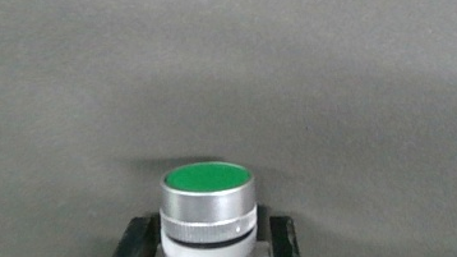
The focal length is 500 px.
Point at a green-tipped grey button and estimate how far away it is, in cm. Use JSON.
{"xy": [209, 202], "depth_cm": 13.4}
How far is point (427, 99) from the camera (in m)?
0.158
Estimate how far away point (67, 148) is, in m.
0.161
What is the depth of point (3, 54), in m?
0.155
